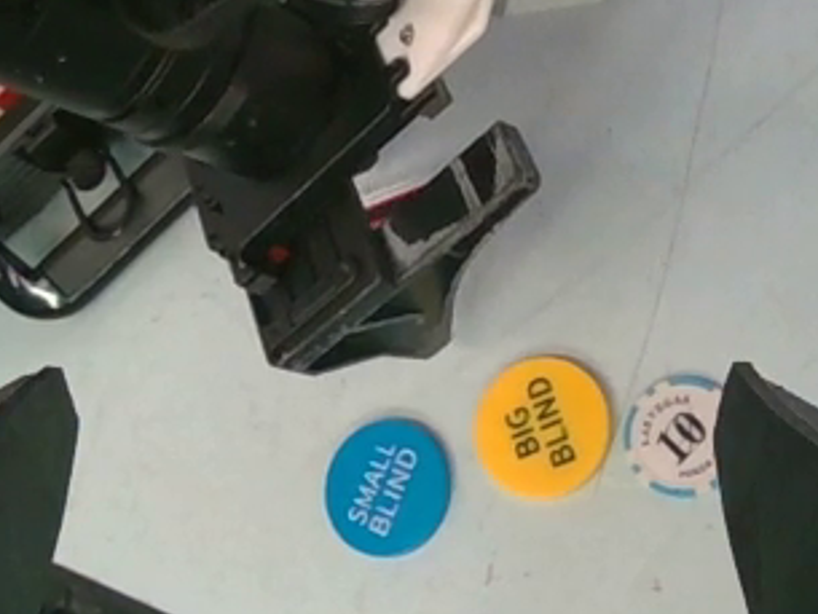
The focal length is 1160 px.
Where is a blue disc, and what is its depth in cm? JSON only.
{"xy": [387, 473], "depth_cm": 42.9}
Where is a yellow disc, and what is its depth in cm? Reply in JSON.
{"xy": [545, 411], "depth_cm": 40.9}
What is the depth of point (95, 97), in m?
0.29
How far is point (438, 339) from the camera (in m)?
0.41
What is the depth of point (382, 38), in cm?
31.8
